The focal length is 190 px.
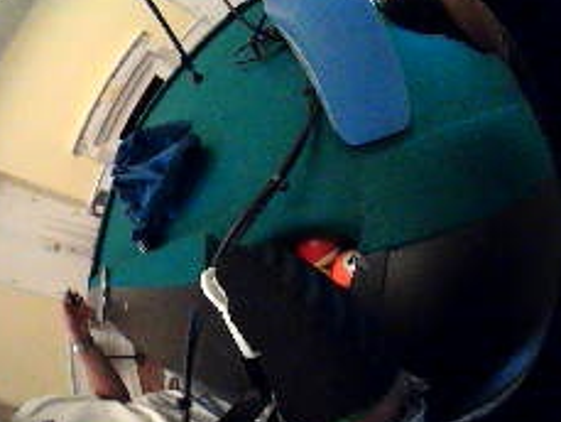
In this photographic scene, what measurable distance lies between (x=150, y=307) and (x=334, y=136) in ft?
0.934

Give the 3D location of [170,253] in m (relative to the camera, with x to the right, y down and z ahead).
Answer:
(-0.126, 0.049, 0.191)

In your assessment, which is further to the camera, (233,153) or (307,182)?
(233,153)

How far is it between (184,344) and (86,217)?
11.701ft

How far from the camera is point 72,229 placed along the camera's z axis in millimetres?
1797

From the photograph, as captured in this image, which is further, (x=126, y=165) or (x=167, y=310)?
(x=126, y=165)

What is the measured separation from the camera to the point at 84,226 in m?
1.980

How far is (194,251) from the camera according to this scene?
0.165 meters

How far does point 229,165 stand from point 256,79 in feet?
0.591

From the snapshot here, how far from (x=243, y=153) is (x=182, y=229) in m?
0.146

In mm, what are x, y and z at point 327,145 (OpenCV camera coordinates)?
(45, -61, 177)

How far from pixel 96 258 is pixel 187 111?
3.207ft

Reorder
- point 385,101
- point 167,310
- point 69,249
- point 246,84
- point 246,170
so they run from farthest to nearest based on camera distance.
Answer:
point 69,249, point 246,84, point 246,170, point 167,310, point 385,101

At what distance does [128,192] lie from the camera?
0.284 meters

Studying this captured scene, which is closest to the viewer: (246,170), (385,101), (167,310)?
(385,101)

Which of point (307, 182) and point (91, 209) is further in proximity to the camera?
point (91, 209)

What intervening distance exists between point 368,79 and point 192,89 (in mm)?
658

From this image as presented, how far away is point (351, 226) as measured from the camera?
0.475ft

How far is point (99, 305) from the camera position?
0.303 m

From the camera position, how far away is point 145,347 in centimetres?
16.3

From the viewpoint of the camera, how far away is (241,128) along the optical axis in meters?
0.265

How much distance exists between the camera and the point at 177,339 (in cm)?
13.9

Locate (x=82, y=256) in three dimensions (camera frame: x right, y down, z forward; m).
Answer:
(-2.931, 0.646, 1.799)
